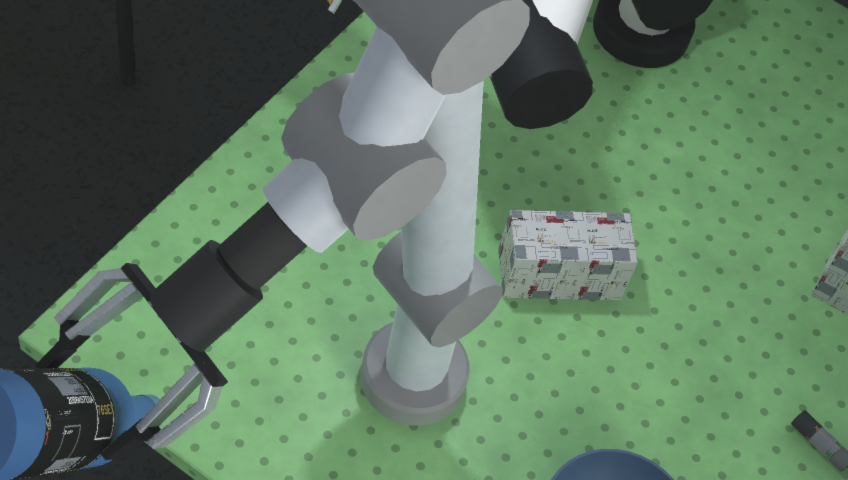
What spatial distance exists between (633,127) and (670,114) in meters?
0.052

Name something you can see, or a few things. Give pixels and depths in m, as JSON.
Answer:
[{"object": "bottle", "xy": [62, 418], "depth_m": 1.020}]

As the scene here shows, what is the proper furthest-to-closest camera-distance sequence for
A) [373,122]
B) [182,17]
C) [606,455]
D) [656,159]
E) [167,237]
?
1. [182,17]
2. [656,159]
3. [167,237]
4. [606,455]
5. [373,122]

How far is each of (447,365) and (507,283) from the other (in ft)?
0.465

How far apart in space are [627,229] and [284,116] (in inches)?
16.28

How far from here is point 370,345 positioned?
4.945 ft

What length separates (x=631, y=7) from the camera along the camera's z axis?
5.803 ft

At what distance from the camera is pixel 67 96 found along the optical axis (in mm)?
2627

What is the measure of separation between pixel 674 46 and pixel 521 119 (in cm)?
37.6

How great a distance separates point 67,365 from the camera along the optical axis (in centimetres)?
149.2

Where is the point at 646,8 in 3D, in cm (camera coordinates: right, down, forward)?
(25.5, -26.6, 171.4)

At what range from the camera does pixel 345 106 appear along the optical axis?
1039 millimetres

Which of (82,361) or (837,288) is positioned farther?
(837,288)

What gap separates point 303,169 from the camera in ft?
3.468

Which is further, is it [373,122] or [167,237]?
[167,237]

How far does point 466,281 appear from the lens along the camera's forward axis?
4.355 feet

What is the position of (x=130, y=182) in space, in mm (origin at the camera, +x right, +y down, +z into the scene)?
(-500, -98, 2545)

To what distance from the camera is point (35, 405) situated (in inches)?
38.90
